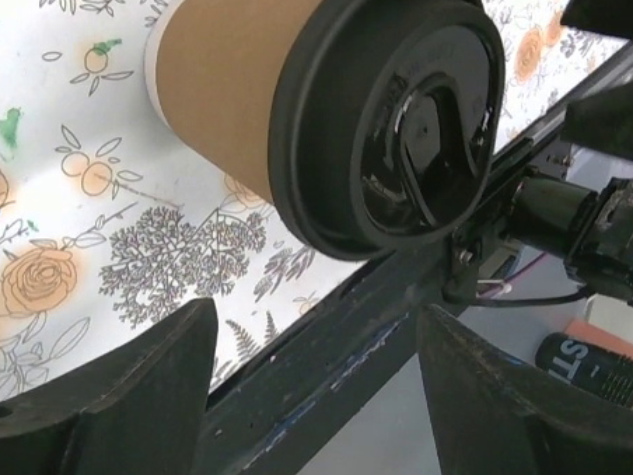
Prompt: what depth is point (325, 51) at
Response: 0.131m

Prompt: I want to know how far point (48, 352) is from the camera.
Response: 0.214m

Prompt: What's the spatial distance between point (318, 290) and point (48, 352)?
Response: 0.157m

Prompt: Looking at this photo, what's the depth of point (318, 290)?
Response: 0.328m

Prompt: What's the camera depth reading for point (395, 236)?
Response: 0.160m

